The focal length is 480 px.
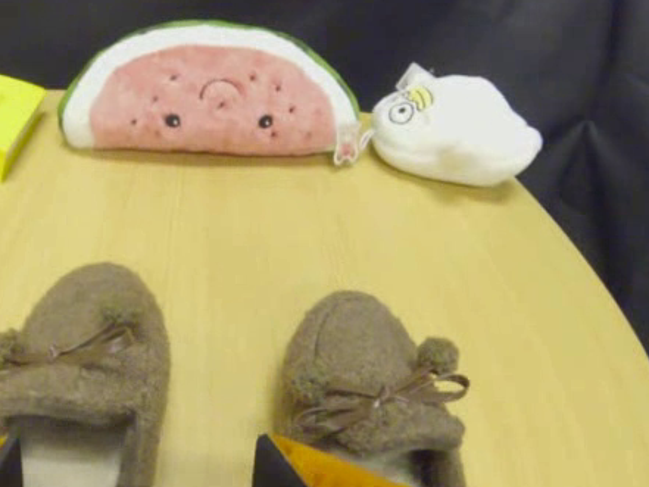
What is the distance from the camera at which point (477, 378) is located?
12.47 inches

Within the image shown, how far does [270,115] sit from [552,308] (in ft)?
1.157

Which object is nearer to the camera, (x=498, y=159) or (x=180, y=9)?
(x=498, y=159)

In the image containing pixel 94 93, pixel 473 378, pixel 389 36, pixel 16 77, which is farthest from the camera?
pixel 389 36

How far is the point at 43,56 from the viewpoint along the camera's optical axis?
598 millimetres

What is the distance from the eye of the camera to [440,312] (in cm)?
36.8

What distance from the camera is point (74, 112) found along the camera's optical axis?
40.1 cm

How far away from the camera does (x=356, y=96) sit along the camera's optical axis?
0.801 metres

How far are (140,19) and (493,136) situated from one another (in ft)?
1.768

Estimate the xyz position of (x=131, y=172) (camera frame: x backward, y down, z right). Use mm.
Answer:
(-428, -80, -184)

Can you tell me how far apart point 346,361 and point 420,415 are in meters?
0.047

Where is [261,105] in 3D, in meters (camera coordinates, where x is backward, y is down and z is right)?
(-0.443, -0.154, -0.055)

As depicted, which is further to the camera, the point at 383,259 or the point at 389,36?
the point at 389,36

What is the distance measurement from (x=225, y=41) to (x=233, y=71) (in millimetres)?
37

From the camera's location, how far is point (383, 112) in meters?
0.533

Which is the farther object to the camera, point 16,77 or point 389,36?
point 389,36

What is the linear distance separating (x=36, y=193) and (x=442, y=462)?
39.2 cm

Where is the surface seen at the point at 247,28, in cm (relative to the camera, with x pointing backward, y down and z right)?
(-43.3, -24.9, -6.1)

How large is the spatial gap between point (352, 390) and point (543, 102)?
2.898 feet

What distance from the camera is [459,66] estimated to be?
798mm

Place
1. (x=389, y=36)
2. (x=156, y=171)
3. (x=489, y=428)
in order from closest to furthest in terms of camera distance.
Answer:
(x=489, y=428) → (x=156, y=171) → (x=389, y=36)

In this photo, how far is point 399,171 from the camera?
573 mm

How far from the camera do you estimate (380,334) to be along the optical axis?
231 millimetres
